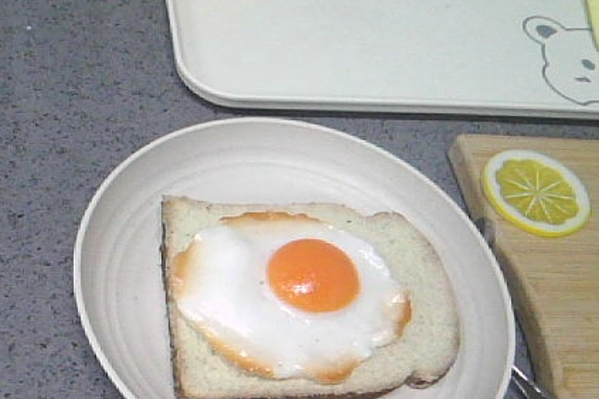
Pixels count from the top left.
From the image, the width of the fried egg is estimated at 90 mm.
Looking through the camera, the fried egg is about 304 mm away.
